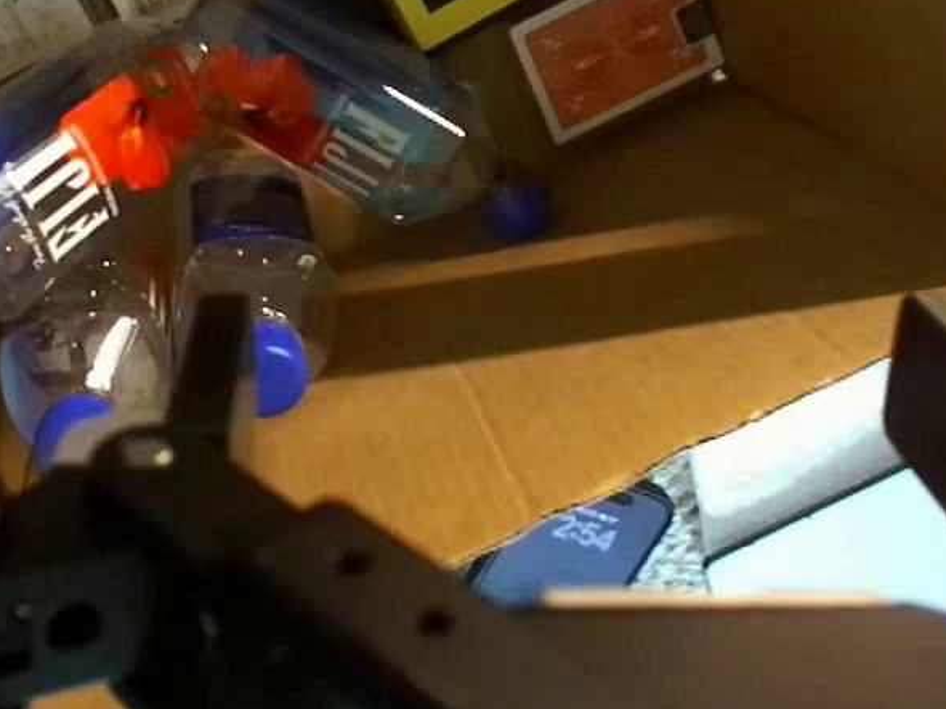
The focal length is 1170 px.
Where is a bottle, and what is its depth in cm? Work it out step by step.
Location: (257, 255)
Edge pixels: (178, 283), (332, 283)
Apparent size = 332 − 178 = 154 px
Physical size ≈ 6.2 cm
Depth = focal length × physical size / apparent size = 1170 × 6.2 / 154 = 47.1 cm
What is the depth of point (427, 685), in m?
0.08
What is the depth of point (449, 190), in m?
0.51
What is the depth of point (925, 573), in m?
0.57
